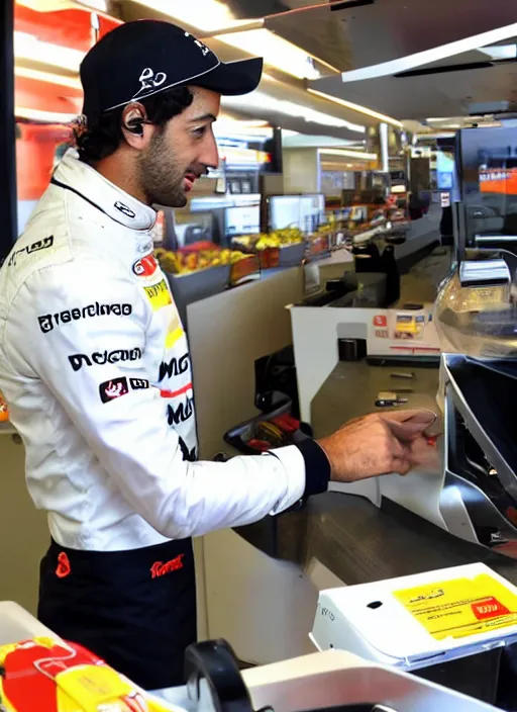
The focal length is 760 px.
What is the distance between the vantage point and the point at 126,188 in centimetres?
112

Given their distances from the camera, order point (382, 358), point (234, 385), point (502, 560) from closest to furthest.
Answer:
point (502, 560) → point (382, 358) → point (234, 385)

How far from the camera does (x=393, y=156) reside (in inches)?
177

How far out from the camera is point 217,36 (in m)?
3.04

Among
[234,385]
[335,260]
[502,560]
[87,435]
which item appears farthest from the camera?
[335,260]

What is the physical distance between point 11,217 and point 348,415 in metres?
1.54

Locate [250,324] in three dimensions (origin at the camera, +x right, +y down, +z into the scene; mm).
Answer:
(-25, -105, 2508)

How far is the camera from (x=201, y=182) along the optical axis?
10.5ft

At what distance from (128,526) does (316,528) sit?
0.43m

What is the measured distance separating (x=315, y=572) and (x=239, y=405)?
1.16m

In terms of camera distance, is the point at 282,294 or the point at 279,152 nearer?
the point at 282,294

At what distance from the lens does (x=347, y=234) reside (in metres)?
4.18

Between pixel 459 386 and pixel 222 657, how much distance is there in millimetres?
689

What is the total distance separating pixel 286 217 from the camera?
3.96 metres

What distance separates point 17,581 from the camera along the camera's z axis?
229 cm

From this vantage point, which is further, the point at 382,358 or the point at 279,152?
the point at 279,152

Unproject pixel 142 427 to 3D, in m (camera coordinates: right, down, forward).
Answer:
(-0.14, 0.09, 0.95)

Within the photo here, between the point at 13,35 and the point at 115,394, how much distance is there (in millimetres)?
2065

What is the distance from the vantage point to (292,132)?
4.07m

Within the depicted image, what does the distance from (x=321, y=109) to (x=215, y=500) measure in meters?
3.56

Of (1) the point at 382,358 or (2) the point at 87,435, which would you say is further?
(1) the point at 382,358

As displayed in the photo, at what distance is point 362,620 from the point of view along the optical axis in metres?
0.77

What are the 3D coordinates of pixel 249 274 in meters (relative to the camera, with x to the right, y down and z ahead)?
(-0.03, -0.30, 2.83)
